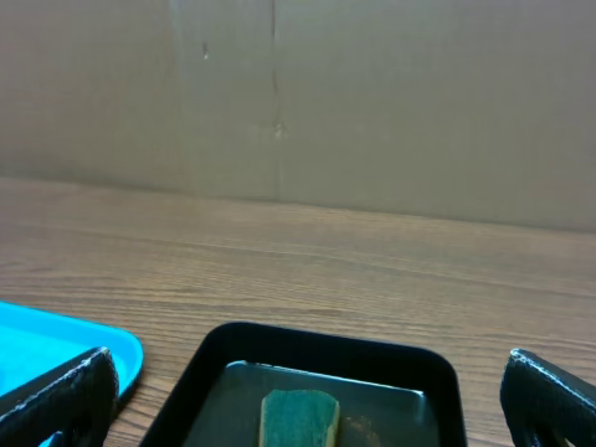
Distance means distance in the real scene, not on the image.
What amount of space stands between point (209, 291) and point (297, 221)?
205mm

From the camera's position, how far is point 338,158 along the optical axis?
61.3cm

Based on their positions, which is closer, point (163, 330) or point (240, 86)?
point (163, 330)

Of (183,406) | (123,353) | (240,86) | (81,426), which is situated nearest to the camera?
(81,426)

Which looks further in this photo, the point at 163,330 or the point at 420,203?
the point at 420,203

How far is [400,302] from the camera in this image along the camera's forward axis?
0.427 m

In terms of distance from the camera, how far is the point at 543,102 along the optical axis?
51.8cm

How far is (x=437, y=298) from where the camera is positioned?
432mm

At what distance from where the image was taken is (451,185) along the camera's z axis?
59.3cm

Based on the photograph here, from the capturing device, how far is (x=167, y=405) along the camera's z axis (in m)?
0.257

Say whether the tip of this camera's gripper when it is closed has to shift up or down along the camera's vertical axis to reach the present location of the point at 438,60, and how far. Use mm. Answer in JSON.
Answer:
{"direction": "up", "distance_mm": 249}

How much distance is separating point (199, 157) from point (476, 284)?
17.95 inches

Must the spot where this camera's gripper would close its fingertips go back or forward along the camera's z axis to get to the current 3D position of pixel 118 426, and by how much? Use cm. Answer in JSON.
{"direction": "forward", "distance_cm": 19.7}

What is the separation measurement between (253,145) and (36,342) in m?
0.389

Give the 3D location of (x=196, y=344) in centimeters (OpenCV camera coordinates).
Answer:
(-9.2, 11.0, 36.8)

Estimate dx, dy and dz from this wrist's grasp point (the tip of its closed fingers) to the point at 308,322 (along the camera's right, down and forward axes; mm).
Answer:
(9, 63, 302)

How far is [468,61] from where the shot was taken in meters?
0.516

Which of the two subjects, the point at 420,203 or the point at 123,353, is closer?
the point at 123,353

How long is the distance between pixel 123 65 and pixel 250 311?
0.450m

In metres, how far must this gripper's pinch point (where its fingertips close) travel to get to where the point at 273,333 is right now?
0.236

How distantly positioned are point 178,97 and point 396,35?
1.096ft

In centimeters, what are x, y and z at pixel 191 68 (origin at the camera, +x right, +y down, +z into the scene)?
(-15.7, -22.9, 59.7)

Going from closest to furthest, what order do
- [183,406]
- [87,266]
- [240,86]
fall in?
1. [183,406]
2. [87,266]
3. [240,86]

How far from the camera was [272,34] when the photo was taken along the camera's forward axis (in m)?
0.552

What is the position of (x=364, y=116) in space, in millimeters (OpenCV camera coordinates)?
(96, -154, 576)

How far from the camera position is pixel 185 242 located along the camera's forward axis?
0.543m
